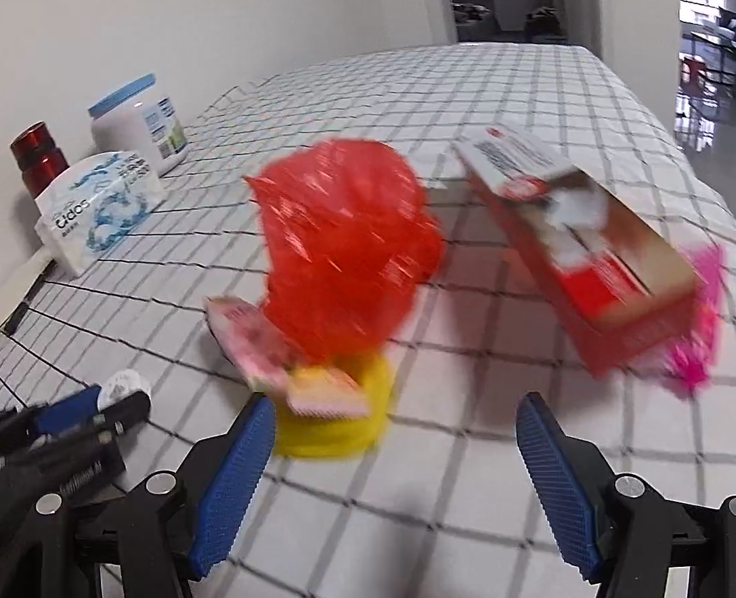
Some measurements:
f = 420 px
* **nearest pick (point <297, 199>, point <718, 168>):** point <297, 199>
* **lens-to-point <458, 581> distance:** 13.3 centimetres
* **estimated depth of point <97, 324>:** 32.3 centimetres
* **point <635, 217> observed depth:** 15.3 centimetres
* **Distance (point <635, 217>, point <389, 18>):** 212.0 centimetres
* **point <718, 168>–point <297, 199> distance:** 237.2 centimetres
